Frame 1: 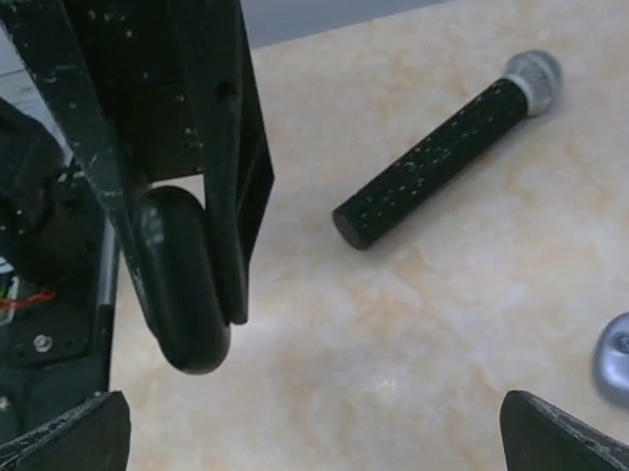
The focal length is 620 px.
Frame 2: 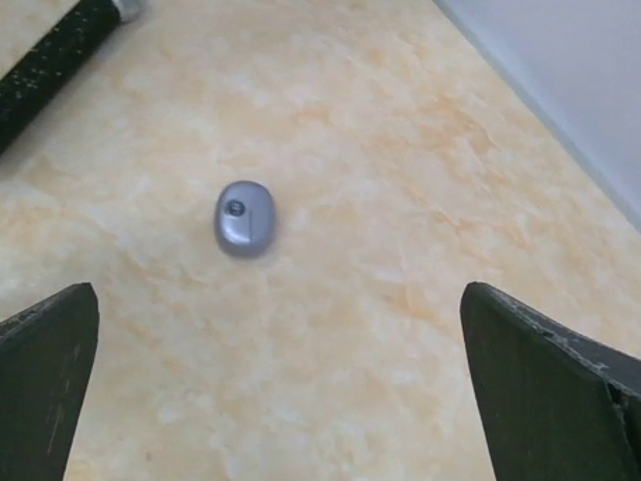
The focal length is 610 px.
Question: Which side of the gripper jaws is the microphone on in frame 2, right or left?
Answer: left

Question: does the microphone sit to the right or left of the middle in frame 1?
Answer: right

